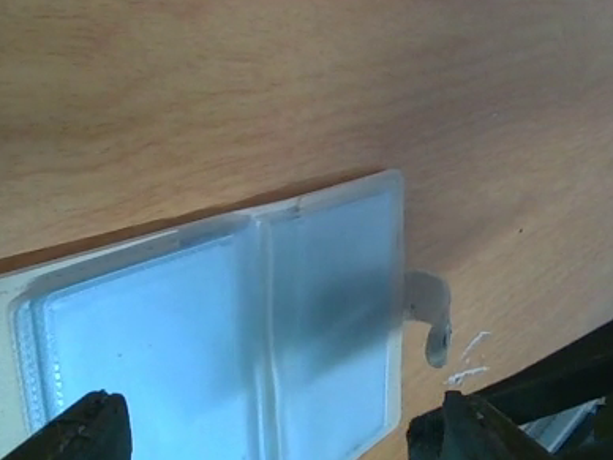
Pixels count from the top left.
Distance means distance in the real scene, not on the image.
Operator: What's the spatial distance between the spot at pixel column 482, row 301 and the spot at pixel column 351, row 418?
Robot: Around 11.2 centimeters
Operator: If I'm looking through this camera, how far away is the spot at pixel column 351, row 418?
Robot: Around 22.3 centimeters
Operator: Work out which of the spot at pixel column 359, row 440 and the spot at pixel column 11, row 345 is closer to the camera.
Robot: The spot at pixel column 11, row 345
Operator: What distance is the spot at pixel column 482, row 301 from the camera at?
Robot: Around 30.5 centimeters
Operator: How far from the camera would you say the spot at pixel column 326, row 324 is?
Robot: Around 20.3 centimeters
Operator: What is the Euclidean distance between the spot at pixel column 11, row 345 and the spot at pixel column 359, row 440?
Robot: Around 14.3 centimeters
